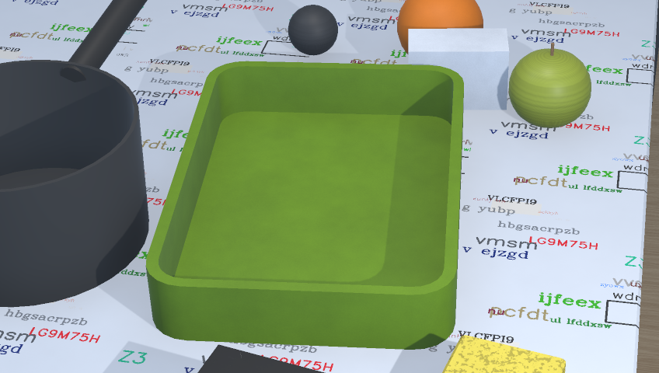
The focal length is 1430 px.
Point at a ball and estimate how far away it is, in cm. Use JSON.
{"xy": [312, 29], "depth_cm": 119.7}
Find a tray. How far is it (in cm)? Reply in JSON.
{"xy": [315, 208], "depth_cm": 103.4}
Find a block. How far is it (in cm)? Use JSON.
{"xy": [467, 60], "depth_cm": 111.9}
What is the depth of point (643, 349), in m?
2.092
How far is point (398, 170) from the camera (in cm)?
107.1
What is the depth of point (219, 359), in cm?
83.0
